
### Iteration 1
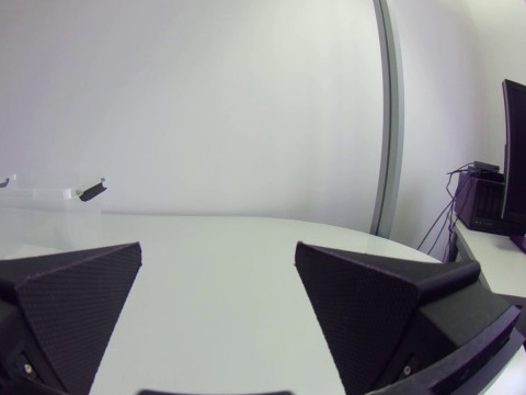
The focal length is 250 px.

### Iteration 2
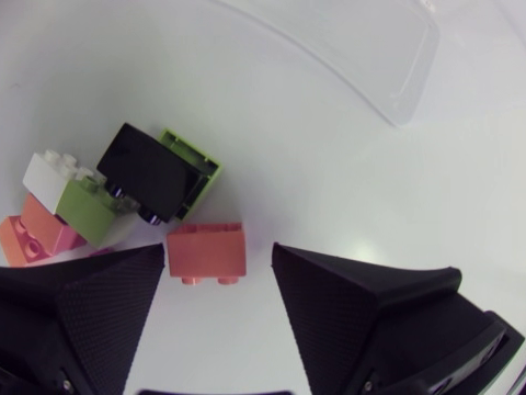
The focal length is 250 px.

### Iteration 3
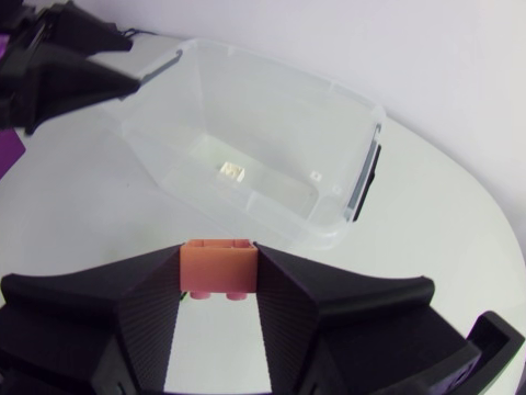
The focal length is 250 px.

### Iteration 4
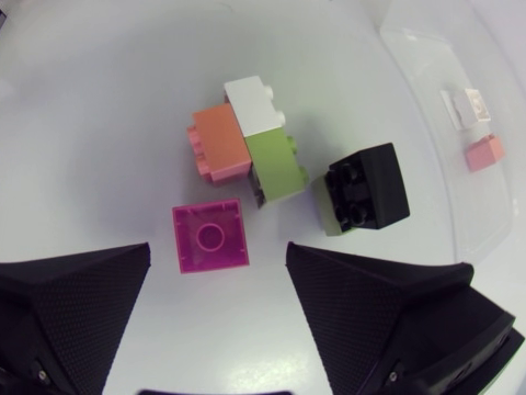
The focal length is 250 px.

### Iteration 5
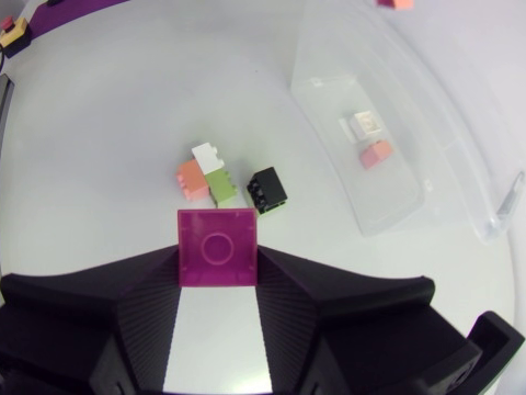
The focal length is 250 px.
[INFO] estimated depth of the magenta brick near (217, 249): 94 mm.
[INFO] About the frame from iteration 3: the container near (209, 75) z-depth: 328 mm.
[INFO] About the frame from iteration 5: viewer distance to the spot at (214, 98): 300 mm.
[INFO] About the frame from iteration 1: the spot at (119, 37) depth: 588 mm.
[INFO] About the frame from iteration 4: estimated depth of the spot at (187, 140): 139 mm.
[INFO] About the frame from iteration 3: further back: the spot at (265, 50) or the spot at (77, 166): The spot at (265, 50).
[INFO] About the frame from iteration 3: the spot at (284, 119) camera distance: 326 mm.
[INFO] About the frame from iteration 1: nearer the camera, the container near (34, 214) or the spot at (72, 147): The container near (34, 214).
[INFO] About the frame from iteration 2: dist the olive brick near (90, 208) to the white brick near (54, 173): 29 mm.
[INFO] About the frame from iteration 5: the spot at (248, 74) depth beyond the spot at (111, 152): 72 mm.
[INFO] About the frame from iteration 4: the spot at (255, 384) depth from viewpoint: 121 mm.
